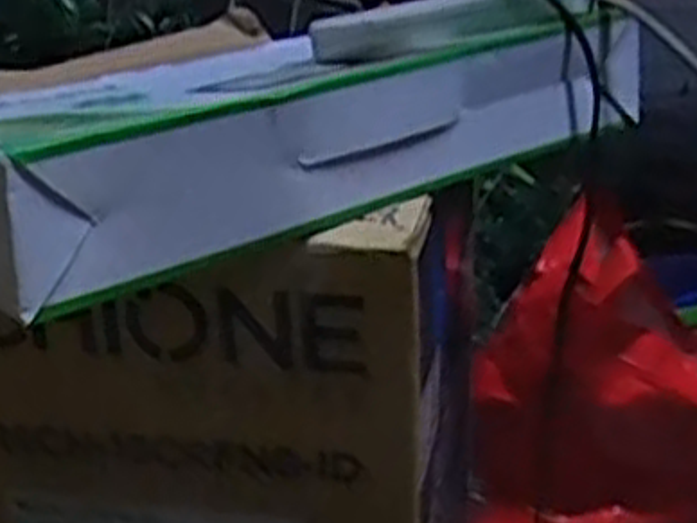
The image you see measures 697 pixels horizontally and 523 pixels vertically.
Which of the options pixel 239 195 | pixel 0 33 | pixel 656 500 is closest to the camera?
pixel 239 195

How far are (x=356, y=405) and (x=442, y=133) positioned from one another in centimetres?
13.1

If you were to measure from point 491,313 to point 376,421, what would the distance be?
0.59 m

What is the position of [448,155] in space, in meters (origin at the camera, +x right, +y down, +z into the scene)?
(0.045, -0.048, 0.555)

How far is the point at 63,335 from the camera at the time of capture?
535 mm

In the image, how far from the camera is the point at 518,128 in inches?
23.18

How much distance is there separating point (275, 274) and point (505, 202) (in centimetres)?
69.3

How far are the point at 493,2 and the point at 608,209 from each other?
1.393ft

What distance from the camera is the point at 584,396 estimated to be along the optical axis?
0.91 metres

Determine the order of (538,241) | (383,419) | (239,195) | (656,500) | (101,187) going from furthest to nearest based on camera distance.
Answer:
1. (538,241)
2. (656,500)
3. (383,419)
4. (239,195)
5. (101,187)

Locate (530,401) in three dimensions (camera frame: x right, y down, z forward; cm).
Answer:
(13.9, 10.7, 92.3)

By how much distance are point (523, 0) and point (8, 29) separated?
42.5 centimetres

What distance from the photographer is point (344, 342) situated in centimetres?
51.5

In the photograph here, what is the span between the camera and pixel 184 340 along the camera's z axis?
529mm

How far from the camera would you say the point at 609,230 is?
3.363 ft

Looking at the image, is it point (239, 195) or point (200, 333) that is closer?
point (239, 195)

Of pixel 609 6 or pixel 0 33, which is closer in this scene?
pixel 609 6

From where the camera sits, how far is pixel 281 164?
0.48 meters

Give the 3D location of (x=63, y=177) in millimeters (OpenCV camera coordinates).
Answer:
(-98, -29, 411)

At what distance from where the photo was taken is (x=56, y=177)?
40.9 cm

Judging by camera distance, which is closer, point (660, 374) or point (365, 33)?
point (365, 33)

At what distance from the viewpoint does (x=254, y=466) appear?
55.0 centimetres

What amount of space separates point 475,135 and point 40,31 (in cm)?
46.1
